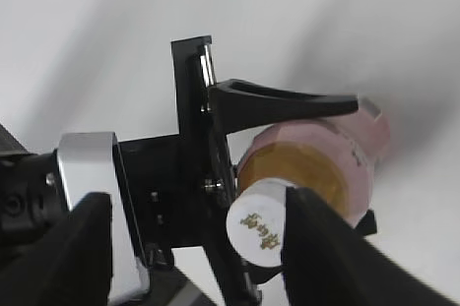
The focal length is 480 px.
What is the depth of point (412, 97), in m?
0.355
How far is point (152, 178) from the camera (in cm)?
24.6
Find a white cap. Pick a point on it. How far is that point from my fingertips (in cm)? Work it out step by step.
Where the fingertips would meet: at (198, 223), depth ≈ 12.1 cm
White cap: at (256, 214), depth ≈ 17.6 cm
Ahead = object depth − fingertip depth = 17.6 − 12.1 = 5.5 cm
Right of the fingertips ≈ 2.1 cm
Down from the fingertips ≈ 0.8 cm
Straight-line distance = √(ahead² + right² + down²) = √(5.5² + 2.1² + 0.8²) = 5.9 cm
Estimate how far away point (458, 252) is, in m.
0.337
